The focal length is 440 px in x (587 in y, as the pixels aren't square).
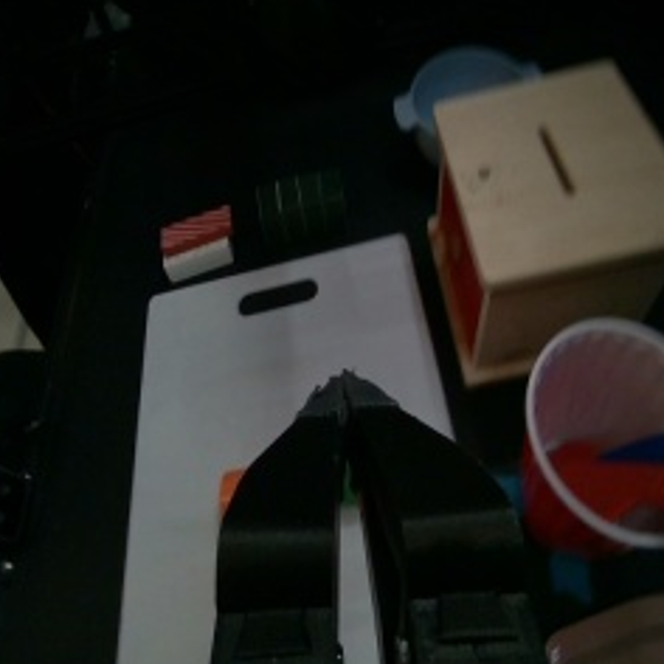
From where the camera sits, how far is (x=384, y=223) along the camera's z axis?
47.2 centimetres

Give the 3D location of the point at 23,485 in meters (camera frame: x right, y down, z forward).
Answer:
(-0.268, 0.100, 0.374)

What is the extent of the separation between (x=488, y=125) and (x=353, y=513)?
0.847 ft

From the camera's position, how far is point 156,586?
0.336m

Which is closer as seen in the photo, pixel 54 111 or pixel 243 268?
pixel 243 268

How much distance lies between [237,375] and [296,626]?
0.350m

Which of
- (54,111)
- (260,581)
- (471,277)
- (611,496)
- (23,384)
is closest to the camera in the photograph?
(260,581)

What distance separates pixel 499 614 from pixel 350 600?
0.870 feet

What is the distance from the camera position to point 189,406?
0.402 meters

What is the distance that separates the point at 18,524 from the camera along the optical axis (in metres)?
0.362

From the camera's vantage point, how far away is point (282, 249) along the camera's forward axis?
1.545 ft

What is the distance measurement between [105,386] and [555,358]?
0.392 metres

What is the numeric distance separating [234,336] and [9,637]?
0.831 feet

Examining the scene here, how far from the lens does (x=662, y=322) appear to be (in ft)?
1.262

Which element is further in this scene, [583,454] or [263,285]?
[263,285]

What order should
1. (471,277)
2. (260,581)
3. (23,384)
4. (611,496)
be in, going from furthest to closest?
(23,384), (471,277), (611,496), (260,581)

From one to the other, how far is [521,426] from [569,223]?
0.408ft

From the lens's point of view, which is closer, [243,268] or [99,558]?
[99,558]

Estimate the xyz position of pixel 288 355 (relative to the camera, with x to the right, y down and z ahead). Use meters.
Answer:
(-0.041, 0.017, 0.411)

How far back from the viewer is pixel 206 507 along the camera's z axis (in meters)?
0.358

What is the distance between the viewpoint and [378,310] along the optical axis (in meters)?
0.422

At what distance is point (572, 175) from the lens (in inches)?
13.02

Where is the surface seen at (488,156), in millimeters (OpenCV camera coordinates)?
(122, -103, 349)
